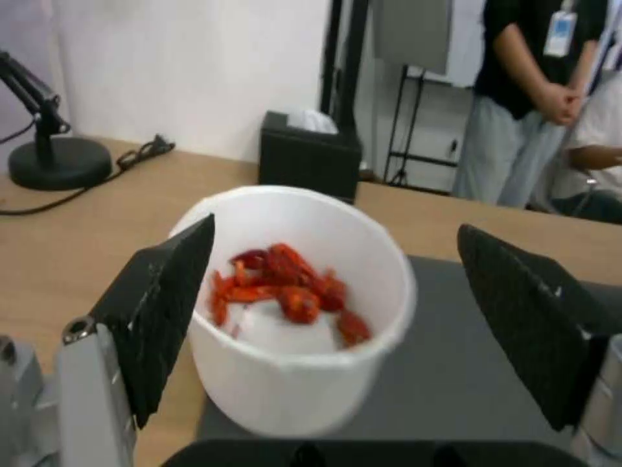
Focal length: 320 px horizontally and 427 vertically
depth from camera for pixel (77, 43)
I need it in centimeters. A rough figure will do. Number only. 64
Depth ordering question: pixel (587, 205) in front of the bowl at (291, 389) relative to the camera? no
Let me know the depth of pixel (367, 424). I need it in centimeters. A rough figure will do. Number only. 29
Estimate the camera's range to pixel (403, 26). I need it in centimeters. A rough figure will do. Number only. 164
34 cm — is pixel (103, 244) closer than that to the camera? no
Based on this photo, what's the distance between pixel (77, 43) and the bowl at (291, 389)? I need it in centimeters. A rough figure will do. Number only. 73
